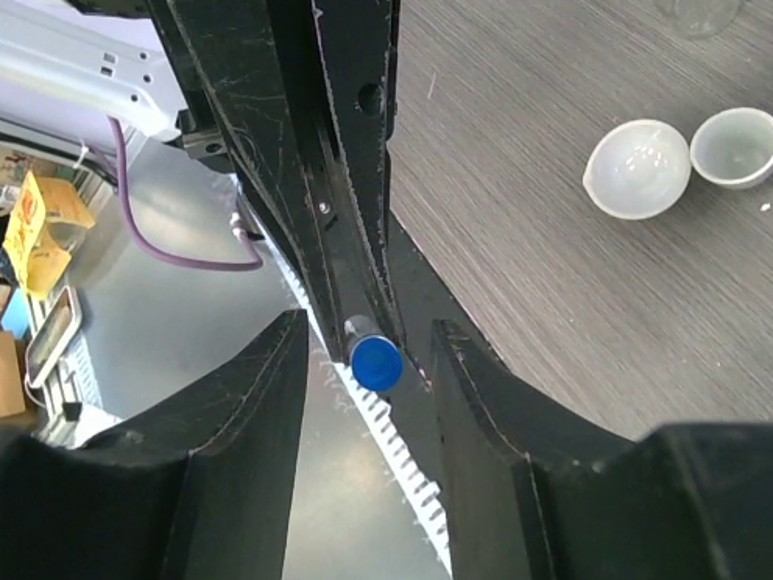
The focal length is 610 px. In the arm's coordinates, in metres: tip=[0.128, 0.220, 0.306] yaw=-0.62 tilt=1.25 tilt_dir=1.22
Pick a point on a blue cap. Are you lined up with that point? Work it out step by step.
Blue cap: pixel (377, 362)
Where the gripper would land if it went straight down: (379, 329)
Gap right in the image: about -0.001 m
Gap up in the image: about -0.008 m
Image right, in the arm's axes = (cos(yaw), sin(yaw)) = (cos(-0.62), sin(-0.62)) = (0.814, -0.581)
Image up, in the arm's axes = (-sin(yaw), cos(yaw)) = (0.581, 0.814)
Move = gap right * image right + gap up * image up = -0.001 * (0.814, -0.581) + (-0.008) * (0.581, 0.814) = (-0.005, -0.006) m
Goal = tip + move = (0.128, 0.220) + (-0.005, -0.006) = (0.123, 0.214) m
Length of the move = sqrt((-0.005)^2 + (-0.006)^2) = 0.008 m
Lined up (within 0.02 m)? 0.008 < 0.02, so yes
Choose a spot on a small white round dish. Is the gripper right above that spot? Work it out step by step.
Small white round dish: pixel (636, 175)
Where the gripper would land if it went straight down: (379, 329)
Gap right in the image: about 0.001 m
Gap up in the image: about 0.135 m
Image right, in the arm's axes = (cos(yaw), sin(yaw)) = (cos(-0.62), sin(-0.62)) = (0.814, -0.581)
Image up, in the arm's axes = (-sin(yaw), cos(yaw)) = (0.581, 0.814)
Move = gap right * image right + gap up * image up = 0.001 * (0.814, -0.581) + 0.135 * (0.581, 0.814) = (0.079, 0.109) m
Goal = tip + move = (0.128, 0.220) + (0.079, 0.109) = (0.207, 0.329) m
Length of the move = sqrt(0.079^2 + 0.109^2) = 0.135 m
Lined up (within 0.02 m)? 0.135 >= 0.02, so no
